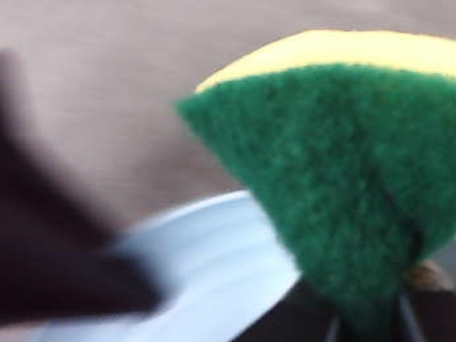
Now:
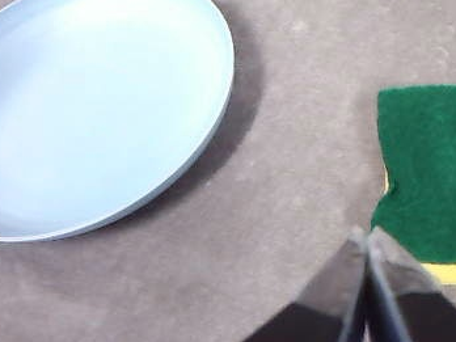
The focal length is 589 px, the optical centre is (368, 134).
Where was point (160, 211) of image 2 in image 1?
out of view
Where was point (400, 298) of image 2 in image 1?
on the gripper
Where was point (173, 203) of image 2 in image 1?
out of view
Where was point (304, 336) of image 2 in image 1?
on the gripper
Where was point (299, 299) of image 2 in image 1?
on the gripper
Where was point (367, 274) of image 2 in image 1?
on the gripper
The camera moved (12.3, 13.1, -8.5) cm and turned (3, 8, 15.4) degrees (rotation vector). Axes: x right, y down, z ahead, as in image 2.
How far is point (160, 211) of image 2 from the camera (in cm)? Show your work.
In image 1: out of view, so can't triangulate
Depth by eye: about 33.2 cm
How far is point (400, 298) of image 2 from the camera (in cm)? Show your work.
In image 1: it moves with the camera, so can't triangulate
Depth by eye: about 9.8 cm
